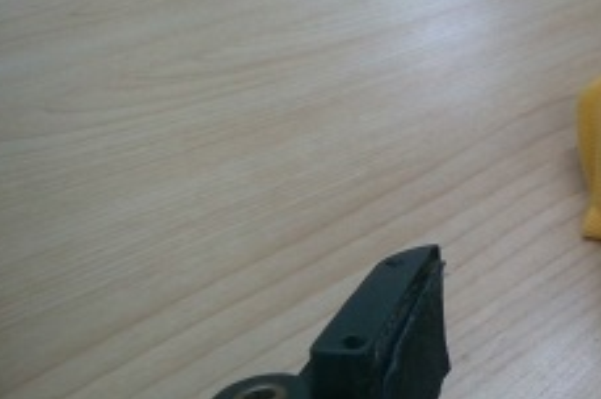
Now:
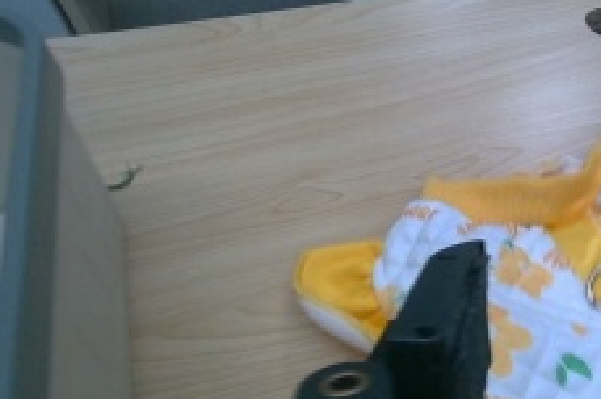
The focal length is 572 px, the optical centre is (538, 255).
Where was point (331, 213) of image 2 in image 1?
[146, 12]
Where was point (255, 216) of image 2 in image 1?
[50, 22]
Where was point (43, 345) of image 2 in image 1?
out of view
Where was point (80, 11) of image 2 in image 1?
out of view
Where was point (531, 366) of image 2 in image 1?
moved
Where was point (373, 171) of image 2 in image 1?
out of view
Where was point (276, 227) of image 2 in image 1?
[79, 30]
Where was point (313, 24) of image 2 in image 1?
out of view
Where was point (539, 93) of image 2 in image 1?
out of view
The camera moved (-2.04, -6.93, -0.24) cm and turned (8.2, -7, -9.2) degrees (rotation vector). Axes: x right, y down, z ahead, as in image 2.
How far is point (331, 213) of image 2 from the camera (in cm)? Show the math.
Same point in image 1: (146, 12)
Lens distortion: small
With the camera's turn undone = (146, 12) rotated by (-8.2, 7, 9.2) degrees = (289, 69)
Parallax in y = 69 - 213 = -144 px
Pixels from centre = 69 - 255 = -186 px
Depth = (focal length * move down - pixels from centre * move ahead) / parallax = (572 * (-6.93) - (-186) * (-0.24)) / (-144) = (-3963.96 - 44.64) / (-144) = -4008.6 / (-144) = 27.8 cm
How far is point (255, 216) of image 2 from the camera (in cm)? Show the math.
Same point in image 1: (50, 22)
Lens distortion: small
With the camera's turn undone = (50, 22) rotated by (-8.2, 7, 9.2) degrees = (210, 68)
Parallax in y = 68 - 216 = -148 px
Pixels from centre = 68 - 255 = -187 px
Depth = (focal length * move down - pixels from centre * move ahead) / parallax = (572 * (-6.93) - (-187) * (-0.24)) / (-148) = (-3963.96 - 44.88) / (-148) = -4008.84 / (-148) = 27.1 cm
